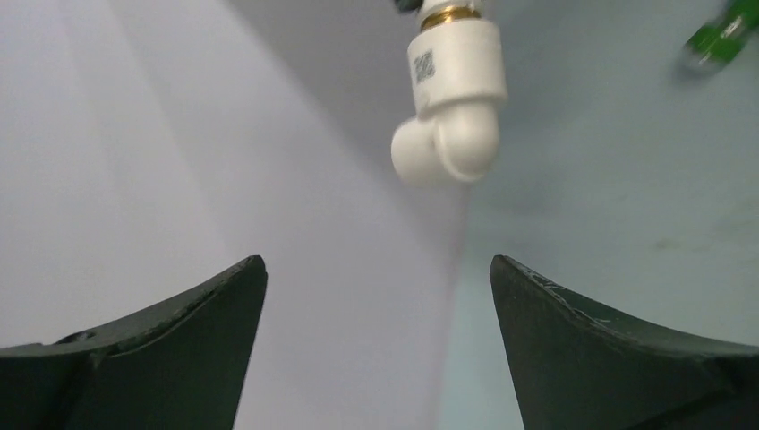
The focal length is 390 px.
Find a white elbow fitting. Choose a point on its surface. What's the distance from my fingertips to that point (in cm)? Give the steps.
Where the fingertips would meet: at (375, 261), depth: about 14.9 cm
White elbow fitting: at (444, 148), depth: about 14.7 cm
Forward = object depth - fingertip depth = 14.7 - 14.9 = -0.2 cm
Right of the fingertips: about 2.6 cm
Down from the fingertips: about -4.3 cm
Total distance = sqrt(forward^2 + right^2 + down^2) = sqrt((-0.2)^2 + 2.6^2 + (-4.3)^2) = 5.0 cm
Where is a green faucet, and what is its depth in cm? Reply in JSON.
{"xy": [718, 40], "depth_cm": 33.0}
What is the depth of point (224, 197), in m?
0.706
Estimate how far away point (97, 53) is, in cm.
63.9
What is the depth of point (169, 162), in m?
0.678
